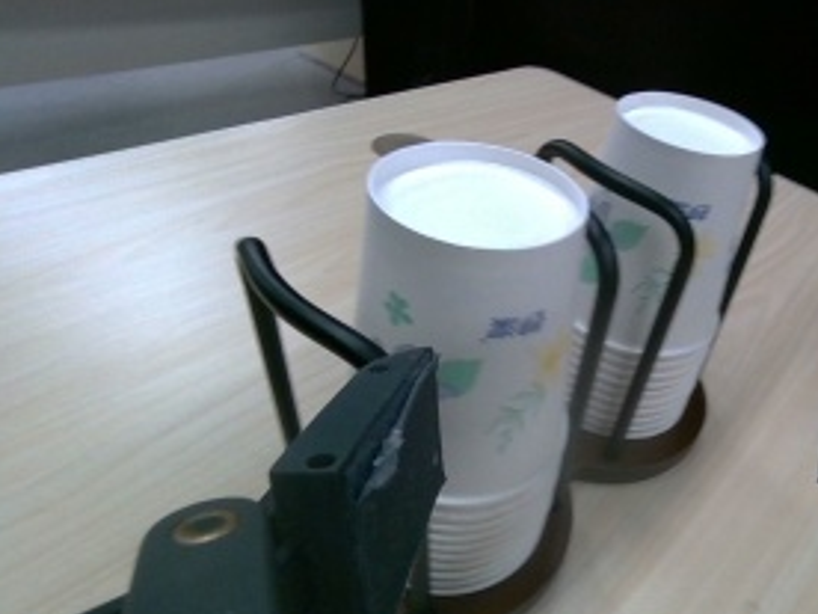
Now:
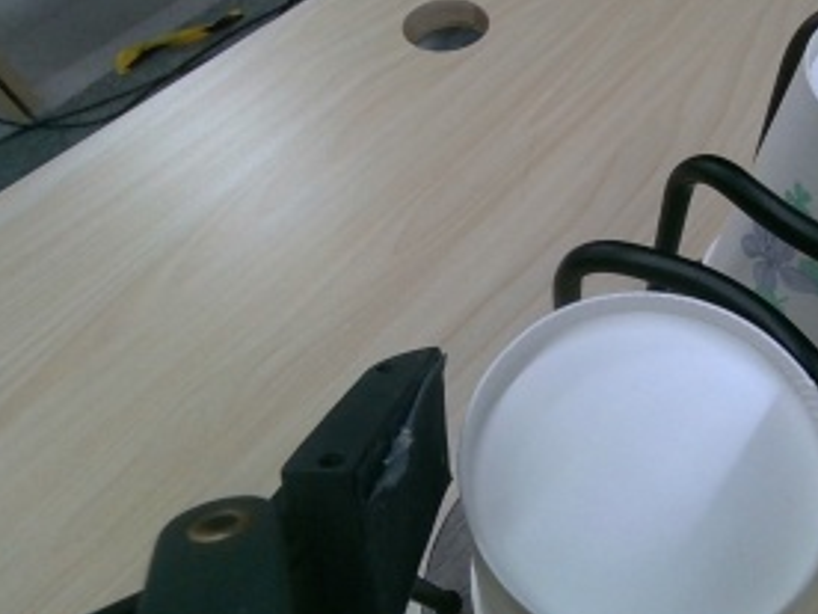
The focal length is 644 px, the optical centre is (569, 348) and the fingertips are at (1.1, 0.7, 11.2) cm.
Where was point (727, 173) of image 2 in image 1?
[573, 151]
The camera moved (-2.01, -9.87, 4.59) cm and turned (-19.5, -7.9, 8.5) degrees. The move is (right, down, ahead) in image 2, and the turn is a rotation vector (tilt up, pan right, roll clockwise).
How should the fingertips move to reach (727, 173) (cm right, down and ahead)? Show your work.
Match in image 1: (573, 151)
Lens distortion: small
Without the rotation = (573, 151) rotated by (19.5, 7.9, -8.5) degrees = (619, -136)
Disparity in y = -136 - 173 = -309 px
Pixels from centre = -136 - 348 = -484 px
Depth = (focal length * move down - pixels from centre * move ahead) / disparity = (644 * (-9.87) - (-484) * 4.59) / (-309) = (-6356.28 - (-2221.56)) / (-309) = -4134.72 / (-309) = 13.4 cm
Right of the camera = (x - centre x) * depth / focal length = (727 - 569) * 13.4 / 644 = 3.3 cm
Down from the camera = (y - centre y) * depth / focal length = (173 - 348) * 13.4 / 644 = -3.6 cm
Offset = (right, down, depth) - fingertips = (3.3, -3.6, 13.4) - (1.1, 0.7, 11.2) = (2.2, -4.3, 2.2) cm
Would closing now pinch that exact spot? no
